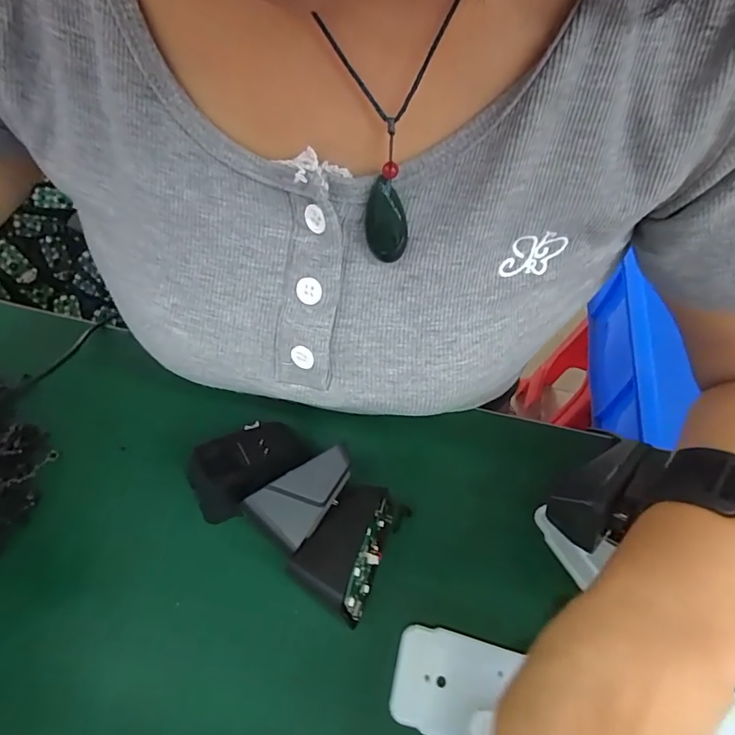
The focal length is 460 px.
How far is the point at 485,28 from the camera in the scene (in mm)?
154

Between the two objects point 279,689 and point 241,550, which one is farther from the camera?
point 241,550

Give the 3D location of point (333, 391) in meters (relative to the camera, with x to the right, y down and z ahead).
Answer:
(-0.016, 0.012, 0.222)

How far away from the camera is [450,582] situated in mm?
282

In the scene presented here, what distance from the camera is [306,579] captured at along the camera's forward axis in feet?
0.785

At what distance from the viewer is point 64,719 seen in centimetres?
25.1

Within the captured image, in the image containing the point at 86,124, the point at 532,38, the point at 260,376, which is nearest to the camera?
the point at 532,38

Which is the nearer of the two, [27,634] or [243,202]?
[243,202]

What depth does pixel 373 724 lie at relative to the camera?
24.9 centimetres

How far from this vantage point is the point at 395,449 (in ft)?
1.097

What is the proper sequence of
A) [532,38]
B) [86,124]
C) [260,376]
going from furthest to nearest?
[260,376]
[86,124]
[532,38]

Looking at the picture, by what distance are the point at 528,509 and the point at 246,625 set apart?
7.58 inches

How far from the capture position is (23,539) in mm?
273

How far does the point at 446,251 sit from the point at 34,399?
0.967 ft

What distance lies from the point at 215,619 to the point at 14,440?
17.3cm

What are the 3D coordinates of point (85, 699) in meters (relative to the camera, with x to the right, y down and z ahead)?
(-0.157, 0.184, 0.257)

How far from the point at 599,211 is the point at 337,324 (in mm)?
114

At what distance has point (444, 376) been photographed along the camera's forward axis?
214 mm

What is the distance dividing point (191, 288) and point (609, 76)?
6.96 inches

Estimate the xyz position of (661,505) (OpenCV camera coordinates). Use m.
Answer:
(0.131, 0.061, 0.206)

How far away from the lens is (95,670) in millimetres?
264

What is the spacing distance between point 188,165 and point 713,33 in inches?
7.20

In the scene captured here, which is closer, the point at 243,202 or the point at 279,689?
the point at 243,202
